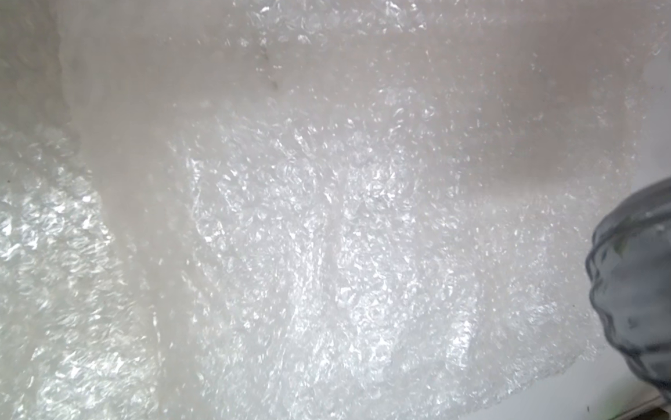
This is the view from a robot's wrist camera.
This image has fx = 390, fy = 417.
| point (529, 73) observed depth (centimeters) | 28 |
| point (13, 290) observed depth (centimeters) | 15 |
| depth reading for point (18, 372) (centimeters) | 16 |
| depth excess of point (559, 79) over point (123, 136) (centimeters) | 13 |
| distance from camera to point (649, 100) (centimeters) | 35 |
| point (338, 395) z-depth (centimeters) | 25 |
